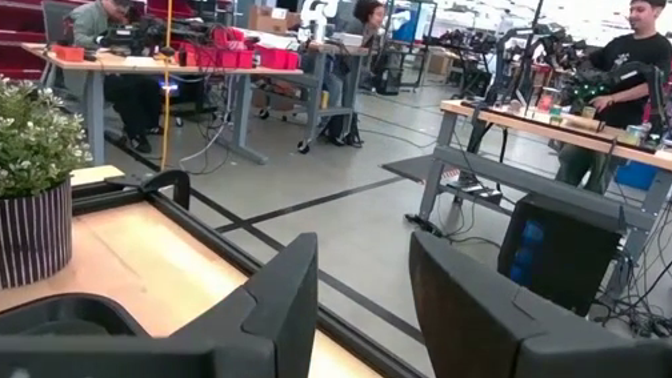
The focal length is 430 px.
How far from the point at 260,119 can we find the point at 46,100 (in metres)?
4.021

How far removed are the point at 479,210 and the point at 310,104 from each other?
5.056 ft

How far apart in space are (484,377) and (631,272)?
8.514ft

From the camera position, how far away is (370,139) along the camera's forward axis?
4.389 metres

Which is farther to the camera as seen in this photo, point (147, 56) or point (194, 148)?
point (194, 148)

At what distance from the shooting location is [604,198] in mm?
2172

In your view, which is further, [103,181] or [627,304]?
[627,304]

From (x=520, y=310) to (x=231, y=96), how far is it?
3516 millimetres

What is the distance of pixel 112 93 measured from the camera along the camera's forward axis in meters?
2.860

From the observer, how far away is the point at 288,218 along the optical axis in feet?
8.345

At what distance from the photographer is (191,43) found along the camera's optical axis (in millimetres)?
2748

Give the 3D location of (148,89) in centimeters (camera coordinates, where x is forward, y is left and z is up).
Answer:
(297.8, 133.3, 70.7)

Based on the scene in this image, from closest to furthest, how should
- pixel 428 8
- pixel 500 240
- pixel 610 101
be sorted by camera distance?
pixel 610 101, pixel 500 240, pixel 428 8

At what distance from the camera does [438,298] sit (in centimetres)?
8.6

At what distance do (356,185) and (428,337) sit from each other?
3.079 m

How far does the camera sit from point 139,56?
2.495 m

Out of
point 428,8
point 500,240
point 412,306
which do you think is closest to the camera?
point 412,306

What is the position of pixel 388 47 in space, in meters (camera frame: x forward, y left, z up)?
(4.642, -0.569, 1.546)

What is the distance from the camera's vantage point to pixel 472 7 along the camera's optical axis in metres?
4.452

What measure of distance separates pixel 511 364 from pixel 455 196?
10.025ft

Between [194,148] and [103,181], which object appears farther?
[194,148]

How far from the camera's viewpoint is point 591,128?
2210 millimetres

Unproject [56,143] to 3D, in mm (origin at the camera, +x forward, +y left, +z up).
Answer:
(462, 310, 51)
